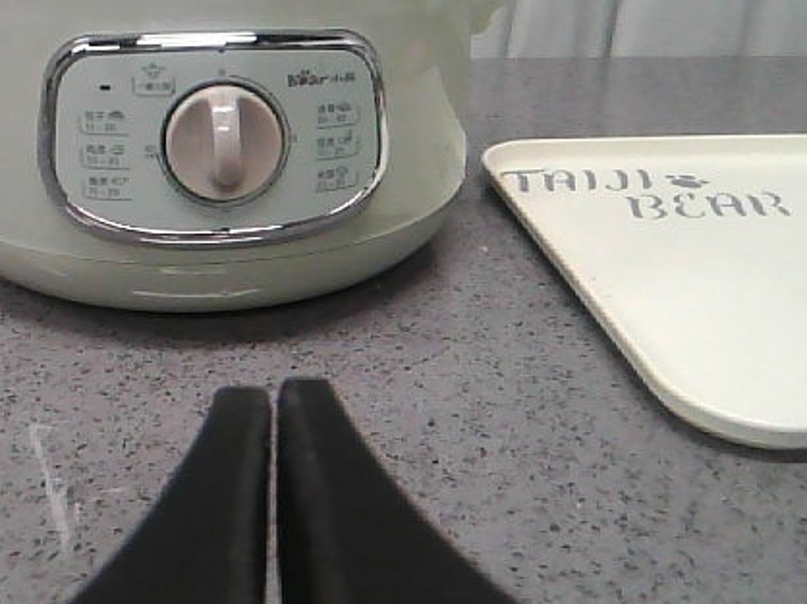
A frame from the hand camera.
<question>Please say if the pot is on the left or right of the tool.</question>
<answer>left</answer>
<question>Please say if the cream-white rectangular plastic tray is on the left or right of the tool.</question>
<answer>right</answer>
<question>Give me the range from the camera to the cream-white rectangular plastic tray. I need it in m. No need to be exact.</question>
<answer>0.42 meters</answer>
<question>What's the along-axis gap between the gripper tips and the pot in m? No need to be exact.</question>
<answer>0.20 meters</answer>
